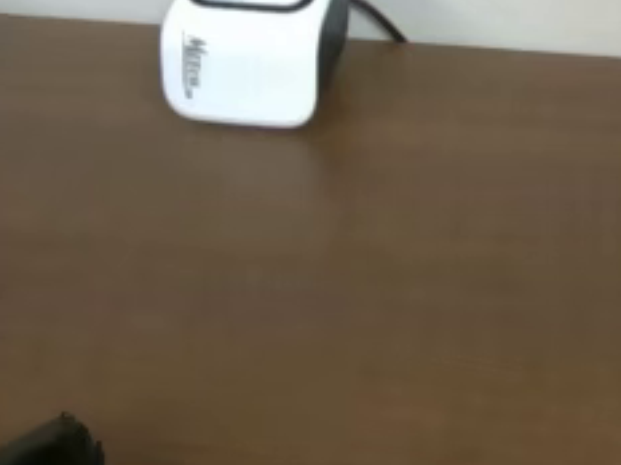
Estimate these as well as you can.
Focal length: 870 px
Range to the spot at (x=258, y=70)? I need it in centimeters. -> about 50.1 cm
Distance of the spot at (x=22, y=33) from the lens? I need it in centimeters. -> about 66.1 cm
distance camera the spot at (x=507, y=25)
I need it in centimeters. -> about 61.2 cm
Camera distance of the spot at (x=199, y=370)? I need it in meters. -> about 0.361 m
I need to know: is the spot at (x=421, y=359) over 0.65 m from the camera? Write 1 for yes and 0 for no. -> 0
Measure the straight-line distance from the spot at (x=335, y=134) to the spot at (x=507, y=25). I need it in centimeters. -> about 18.6 cm
